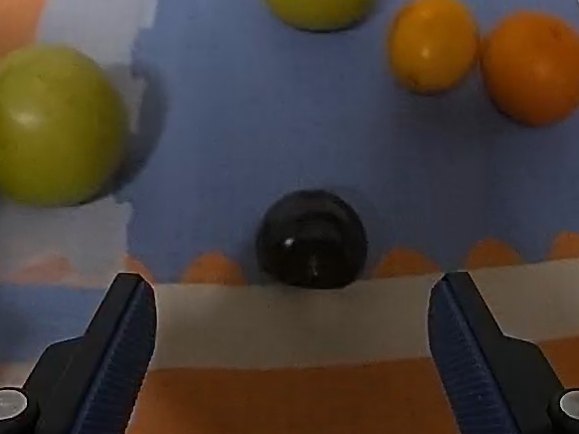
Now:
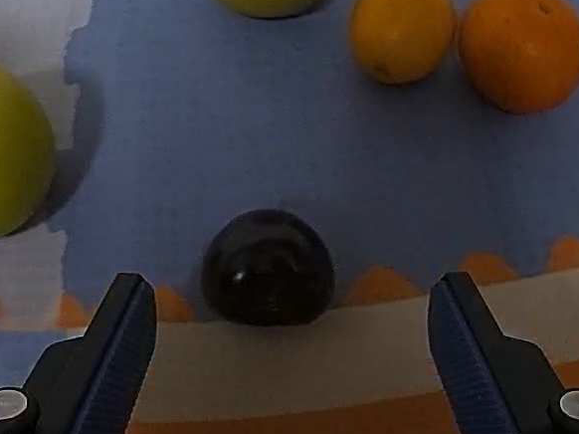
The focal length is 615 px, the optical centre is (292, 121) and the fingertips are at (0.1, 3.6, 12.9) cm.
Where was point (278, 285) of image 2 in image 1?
[319, 253]
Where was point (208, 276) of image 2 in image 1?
[260, 242]
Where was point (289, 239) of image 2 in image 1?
[333, 213]
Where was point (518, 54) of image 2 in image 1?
[531, 74]
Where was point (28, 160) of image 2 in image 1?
[104, 139]
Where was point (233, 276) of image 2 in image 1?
[283, 241]
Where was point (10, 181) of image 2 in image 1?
[89, 155]
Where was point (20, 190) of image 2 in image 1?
[96, 164]
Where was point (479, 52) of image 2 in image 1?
[498, 70]
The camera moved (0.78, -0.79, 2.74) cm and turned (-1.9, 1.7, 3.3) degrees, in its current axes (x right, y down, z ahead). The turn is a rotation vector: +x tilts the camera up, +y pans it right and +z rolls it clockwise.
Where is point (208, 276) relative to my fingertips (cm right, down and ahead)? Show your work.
Same point in image 1: (260, 242)
Lens distortion: small
Corrected for the turn = (260, 242) rotated by (1.9, -1.7, -3.3) degrees = (248, 223)
Disparity in y = 223 - 276 = -53 px
Pixels from centre = 223 - 121 = 102 px
Depth = (focal length * move down - pixels from centre * move ahead) / disparity = (615 * (-0.79) - 102 * 2.74) / (-53) = (-485.85 - 279.48) / (-53) = -765.33 / (-53) = 14.4 cm
Right of the camera = (x - centre x) * depth / focal length = (208 - 292) * 14.4 / 615 = -2.0 cm
Down from the camera = (y - centre y) * depth / focal length = (276 - 121) * 14.4 / 615 = 3.6 cm
From the fingertips = (right, down, depth) - fingertips = (-2.0, 3.6, 14.4) - (0.1, 3.6, 12.9) = (-2.1, 0.0, 1.5) cm
If I closed now, would that point be between the fingertips? maybe
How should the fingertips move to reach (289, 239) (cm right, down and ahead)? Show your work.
Same point in image 1: (333, 213)
Lens distortion: small
Corrected for the turn = (333, 213) rotated by (1.9, -1.7, -3.3) degrees = (319, 190)
Disparity in y = 190 - 239 = -49 px
Pixels from centre = 190 - 121 = 69 px
Depth = (focal length * move down - pixels from centre * move ahead) / disparity = (615 * (-0.79) - 69 * 2.74) / (-49) = (-485.85 - 189.06) / (-49) = -674.91 / (-49) = 13.8 cm
Right of the camera = (x - centre x) * depth / focal length = (289 - 292) * 13.8 / 615 = -0.1 cm
Down from the camera = (y - centre y) * depth / focal length = (239 - 121) * 13.8 / 615 = 2.6 cm
From the fingertips = (right, down, depth) - fingertips = (-0.1, 2.6, 13.8) - (0.1, 3.6, 12.9) = (-0.2, -1.0, 0.9) cm
If I closed now, would that point be between the fingertips? maybe
